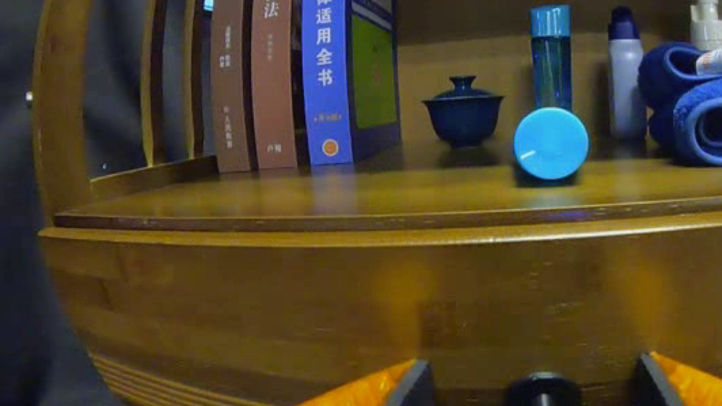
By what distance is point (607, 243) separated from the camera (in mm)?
114

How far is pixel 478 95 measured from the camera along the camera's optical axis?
36.1cm

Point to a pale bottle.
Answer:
(624, 76)

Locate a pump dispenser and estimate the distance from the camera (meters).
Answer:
[707,12], 0.280 meters

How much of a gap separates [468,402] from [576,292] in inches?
2.48

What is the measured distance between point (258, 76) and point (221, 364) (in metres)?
0.270

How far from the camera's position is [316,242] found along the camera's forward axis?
0.489 ft

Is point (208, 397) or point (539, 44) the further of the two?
point (539, 44)

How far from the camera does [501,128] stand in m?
0.458

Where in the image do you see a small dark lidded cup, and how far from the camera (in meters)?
(463, 112), 0.370 meters

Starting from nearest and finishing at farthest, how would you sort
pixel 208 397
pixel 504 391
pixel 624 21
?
pixel 504 391
pixel 208 397
pixel 624 21

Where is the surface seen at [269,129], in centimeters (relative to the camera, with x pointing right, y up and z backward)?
(-8.1, 6.8, -37.2)

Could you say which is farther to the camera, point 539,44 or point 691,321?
point 539,44

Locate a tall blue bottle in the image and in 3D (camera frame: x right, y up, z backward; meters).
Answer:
(551,59), at (0.157, 0.145, -0.340)

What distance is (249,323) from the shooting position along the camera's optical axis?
0.543 feet

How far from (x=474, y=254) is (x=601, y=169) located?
4.41 inches

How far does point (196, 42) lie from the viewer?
36.5cm

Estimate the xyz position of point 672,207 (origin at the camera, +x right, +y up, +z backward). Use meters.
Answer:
(0.097, -0.002, -0.116)

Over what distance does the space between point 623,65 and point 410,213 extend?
29.4 cm

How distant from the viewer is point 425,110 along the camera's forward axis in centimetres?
48.6

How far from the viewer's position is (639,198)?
124 mm
